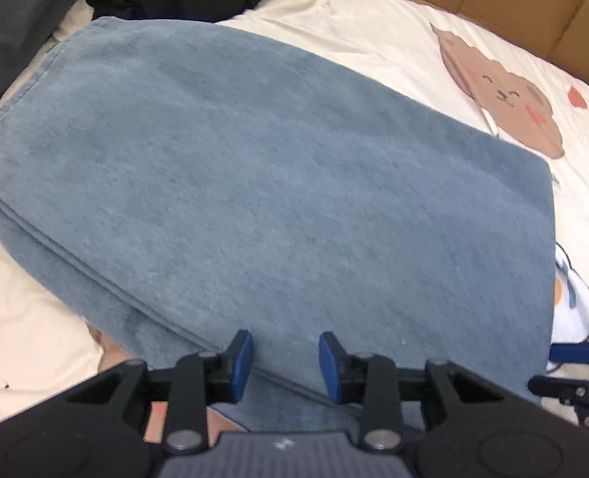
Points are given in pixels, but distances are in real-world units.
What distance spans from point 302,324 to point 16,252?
0.619 ft

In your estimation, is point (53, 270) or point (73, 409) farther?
point (53, 270)

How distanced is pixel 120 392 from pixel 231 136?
0.589ft

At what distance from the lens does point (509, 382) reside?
0.17 m

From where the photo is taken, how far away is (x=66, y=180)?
6.85 inches

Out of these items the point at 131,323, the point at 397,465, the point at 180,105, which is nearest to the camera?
the point at 397,465

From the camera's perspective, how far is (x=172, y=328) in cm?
16.0

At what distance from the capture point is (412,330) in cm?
17.6

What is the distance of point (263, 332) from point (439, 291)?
108mm

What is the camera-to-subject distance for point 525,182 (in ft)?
0.75

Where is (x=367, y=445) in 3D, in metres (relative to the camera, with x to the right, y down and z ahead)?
(0.014, 0.040, 0.055)

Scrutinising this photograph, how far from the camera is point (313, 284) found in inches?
7.09

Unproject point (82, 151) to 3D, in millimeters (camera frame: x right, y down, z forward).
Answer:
(-138, -59, 184)

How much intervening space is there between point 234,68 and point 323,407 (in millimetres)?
236

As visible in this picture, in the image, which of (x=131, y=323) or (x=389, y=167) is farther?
(x=389, y=167)

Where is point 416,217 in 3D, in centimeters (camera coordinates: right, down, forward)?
(7.9, -1.5, 21.0)

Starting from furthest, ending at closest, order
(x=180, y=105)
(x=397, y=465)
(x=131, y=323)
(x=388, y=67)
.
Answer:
1. (x=388, y=67)
2. (x=180, y=105)
3. (x=131, y=323)
4. (x=397, y=465)

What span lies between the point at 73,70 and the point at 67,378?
0.23 metres

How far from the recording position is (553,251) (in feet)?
0.69

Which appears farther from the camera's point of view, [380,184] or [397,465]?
[380,184]

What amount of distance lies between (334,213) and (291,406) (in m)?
0.11

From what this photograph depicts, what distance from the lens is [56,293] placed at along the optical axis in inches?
6.41

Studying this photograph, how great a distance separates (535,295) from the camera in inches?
7.79
